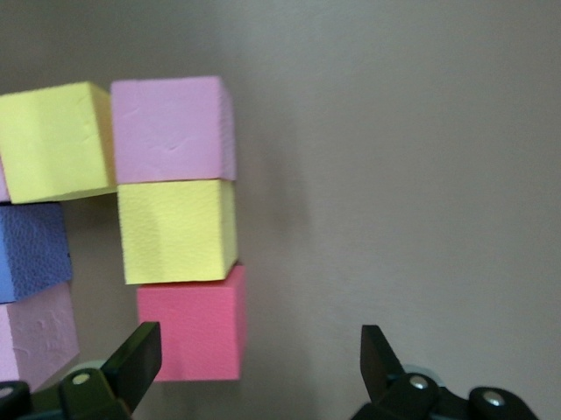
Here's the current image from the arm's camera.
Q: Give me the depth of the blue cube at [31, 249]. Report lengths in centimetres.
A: Looks like 21.9 centimetres.
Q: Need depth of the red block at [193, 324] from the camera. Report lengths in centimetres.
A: I'd estimate 20.4 centimetres.
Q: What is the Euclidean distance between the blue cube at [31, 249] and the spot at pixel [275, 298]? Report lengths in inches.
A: roughly 6.7 inches
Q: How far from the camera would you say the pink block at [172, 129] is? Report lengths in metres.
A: Close to 0.196 metres.
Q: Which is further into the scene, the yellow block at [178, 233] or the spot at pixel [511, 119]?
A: I think the spot at pixel [511, 119].
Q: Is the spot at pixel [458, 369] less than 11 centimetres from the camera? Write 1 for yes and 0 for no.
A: 0
